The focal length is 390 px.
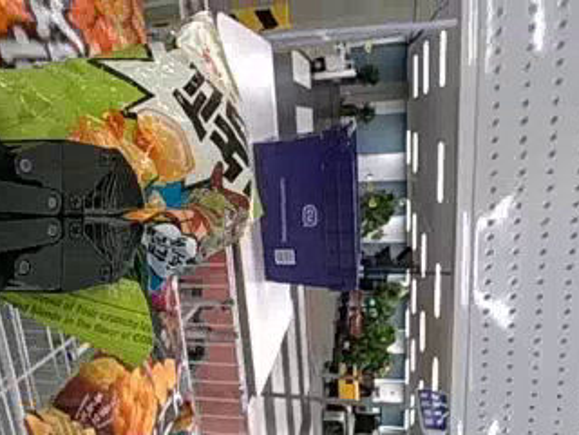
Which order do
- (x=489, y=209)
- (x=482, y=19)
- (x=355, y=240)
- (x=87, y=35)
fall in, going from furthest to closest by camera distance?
1. (x=355, y=240)
2. (x=489, y=209)
3. (x=482, y=19)
4. (x=87, y=35)

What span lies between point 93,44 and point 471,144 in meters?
0.337

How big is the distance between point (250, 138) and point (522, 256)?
99.0 centimetres

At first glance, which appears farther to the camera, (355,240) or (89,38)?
(355,240)

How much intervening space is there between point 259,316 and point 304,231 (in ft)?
1.081

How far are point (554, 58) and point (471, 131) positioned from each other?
89mm

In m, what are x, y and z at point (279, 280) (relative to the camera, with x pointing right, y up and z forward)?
(-0.036, -0.220, 1.386)

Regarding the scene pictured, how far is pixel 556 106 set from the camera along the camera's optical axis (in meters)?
0.361

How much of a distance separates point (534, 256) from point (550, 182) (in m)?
0.075

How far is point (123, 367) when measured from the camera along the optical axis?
1.110ft

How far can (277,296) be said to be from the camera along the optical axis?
5.092ft

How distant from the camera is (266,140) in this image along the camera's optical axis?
129.7 cm

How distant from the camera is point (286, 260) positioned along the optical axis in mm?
1364

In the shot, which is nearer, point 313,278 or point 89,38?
point 89,38

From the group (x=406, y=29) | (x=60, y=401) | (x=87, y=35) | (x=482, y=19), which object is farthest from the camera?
(x=406, y=29)

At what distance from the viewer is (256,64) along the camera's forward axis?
133.6cm

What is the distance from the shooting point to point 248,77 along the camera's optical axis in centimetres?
125.4

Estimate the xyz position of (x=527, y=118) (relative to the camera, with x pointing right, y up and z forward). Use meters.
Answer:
(0.220, 0.091, 0.367)

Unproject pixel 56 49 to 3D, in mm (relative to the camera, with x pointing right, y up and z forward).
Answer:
(-151, 109, 247)

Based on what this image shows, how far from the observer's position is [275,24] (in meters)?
1.973

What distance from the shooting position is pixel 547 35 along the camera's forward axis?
348mm

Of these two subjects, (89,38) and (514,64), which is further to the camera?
(514,64)

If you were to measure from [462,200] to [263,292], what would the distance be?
1.062m
